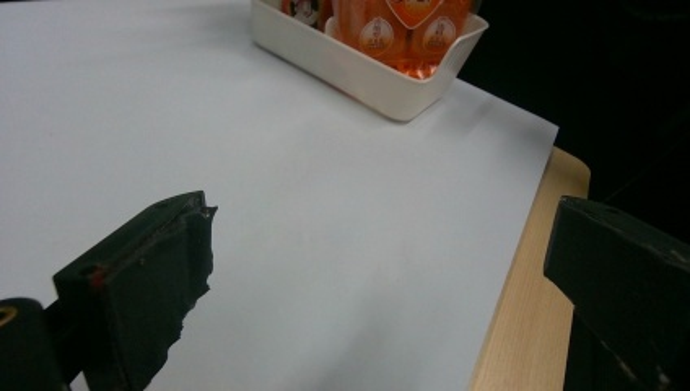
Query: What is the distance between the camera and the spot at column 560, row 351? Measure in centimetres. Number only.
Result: 23.3
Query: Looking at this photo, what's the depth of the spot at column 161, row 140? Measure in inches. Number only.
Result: 9.9
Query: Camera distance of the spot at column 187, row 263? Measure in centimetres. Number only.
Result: 7.8
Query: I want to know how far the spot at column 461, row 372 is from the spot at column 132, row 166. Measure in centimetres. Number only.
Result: 23.2
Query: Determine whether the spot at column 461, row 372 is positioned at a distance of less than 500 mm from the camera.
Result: Yes.
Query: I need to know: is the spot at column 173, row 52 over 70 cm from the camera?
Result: No.
